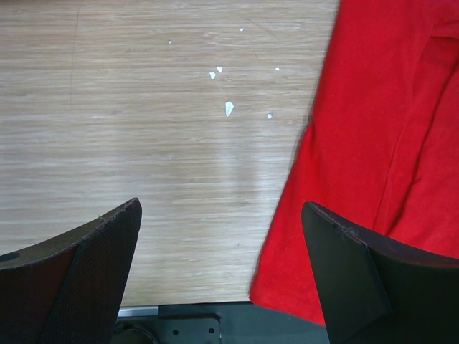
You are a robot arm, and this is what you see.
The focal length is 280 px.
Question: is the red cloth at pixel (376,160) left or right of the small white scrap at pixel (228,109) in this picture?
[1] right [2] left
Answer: 1

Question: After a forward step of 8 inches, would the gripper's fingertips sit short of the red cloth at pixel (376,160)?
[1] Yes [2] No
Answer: 2

